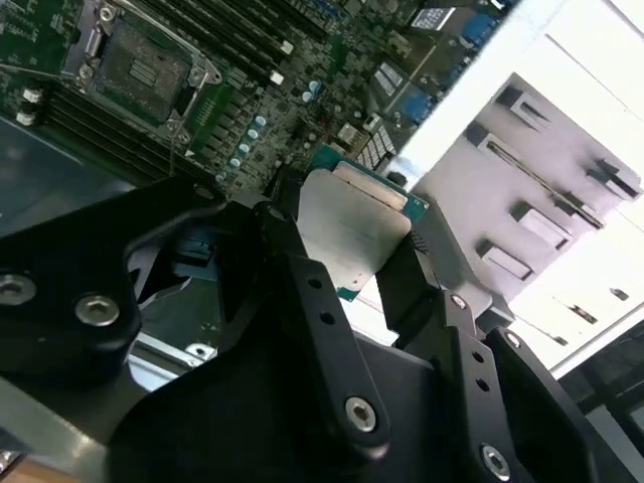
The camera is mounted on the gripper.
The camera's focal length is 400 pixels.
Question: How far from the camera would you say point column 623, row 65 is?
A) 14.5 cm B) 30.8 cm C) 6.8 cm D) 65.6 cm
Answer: B)

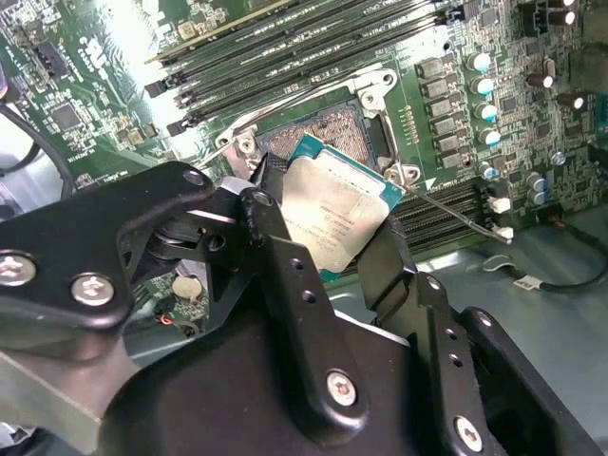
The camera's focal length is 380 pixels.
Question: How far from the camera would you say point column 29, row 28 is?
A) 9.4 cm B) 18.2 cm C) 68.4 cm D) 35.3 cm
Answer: B)

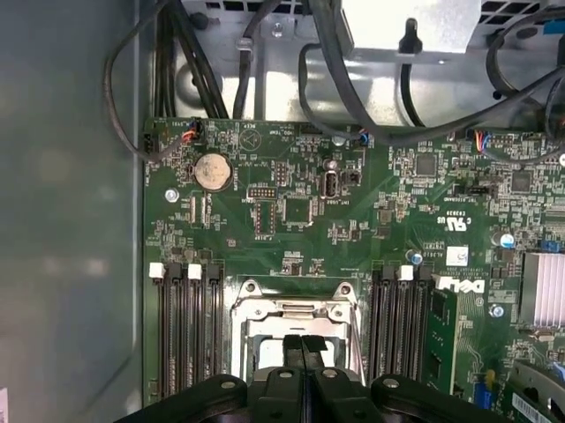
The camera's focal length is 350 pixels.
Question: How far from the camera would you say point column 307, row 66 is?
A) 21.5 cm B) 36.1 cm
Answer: A)

